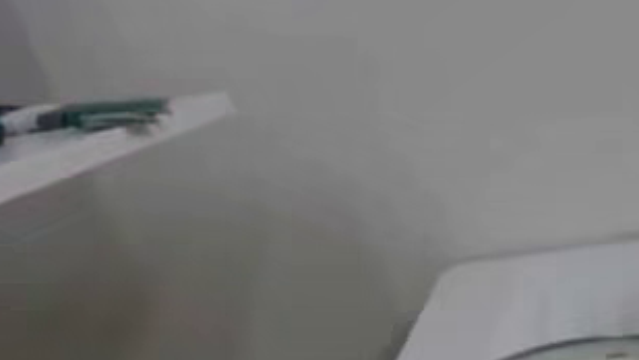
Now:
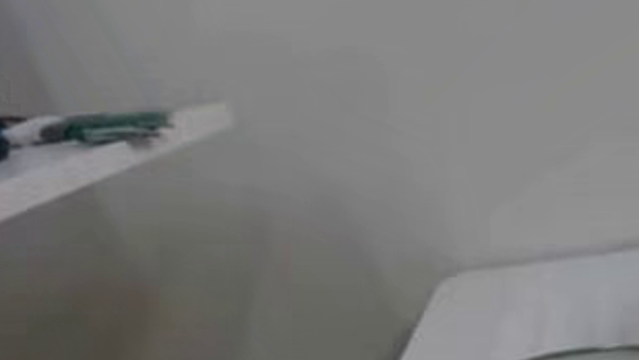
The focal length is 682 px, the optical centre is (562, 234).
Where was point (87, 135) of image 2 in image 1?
[84, 121]
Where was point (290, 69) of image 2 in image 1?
[290, 58]
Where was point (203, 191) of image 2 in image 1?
[203, 182]
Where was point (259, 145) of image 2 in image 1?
[259, 136]
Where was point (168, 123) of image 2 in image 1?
[166, 109]
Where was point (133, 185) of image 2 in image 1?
[132, 176]
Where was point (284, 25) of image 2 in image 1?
[284, 14]
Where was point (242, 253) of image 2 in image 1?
[243, 245]
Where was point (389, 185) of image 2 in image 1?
[390, 175]
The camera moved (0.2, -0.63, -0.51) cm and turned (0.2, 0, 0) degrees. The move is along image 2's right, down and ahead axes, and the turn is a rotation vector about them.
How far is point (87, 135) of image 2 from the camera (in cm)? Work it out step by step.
In image 1: (84, 121)
Lens distortion: too large to triangulate
Depth ≈ 41.3 cm
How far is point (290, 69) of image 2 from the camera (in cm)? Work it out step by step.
In image 1: (290, 58)
Lens distortion: small
With the camera's turn undone = (290, 58) rotated by (-0.2, 0, 0) degrees = (290, 61)
Parallax in y = 61 − 69 = -8 px, too small to triangulate
Depth ≈ 62.1 cm
